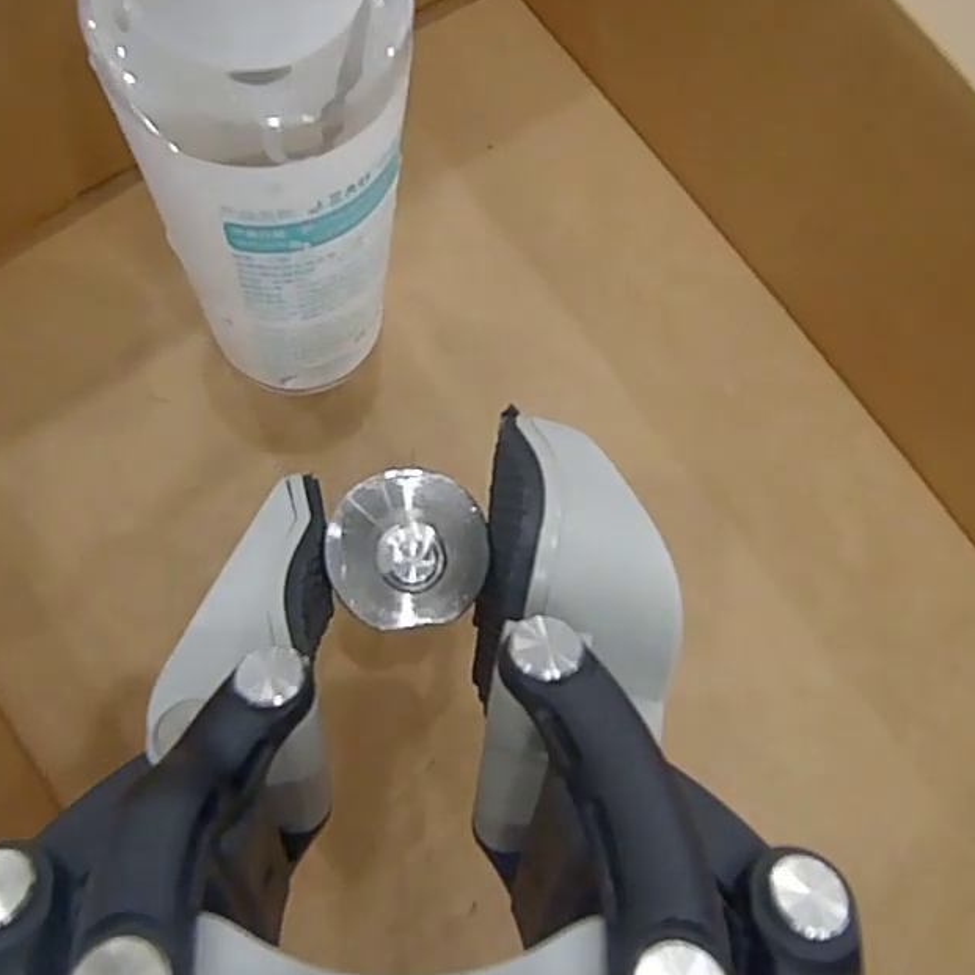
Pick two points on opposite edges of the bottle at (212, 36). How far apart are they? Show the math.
Real span ≈ 3.9 cm
Edge pixels: (83, 36), (412, 36)
Span in pixels = 412 − 83 = 329 px
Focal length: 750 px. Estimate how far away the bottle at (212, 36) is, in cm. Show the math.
Distance from the camera = focal length × real span ÷ span in pixels = 750 × 3.9 ÷ 329 = 8.9 cm
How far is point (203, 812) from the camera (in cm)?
7.3
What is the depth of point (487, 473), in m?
0.173
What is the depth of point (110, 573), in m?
0.162
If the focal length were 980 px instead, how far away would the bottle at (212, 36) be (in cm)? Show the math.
Distance from the camera = focal length × real span ÷ span in pixels = 980 × 3.9 ÷ 329 = 11.6 cm
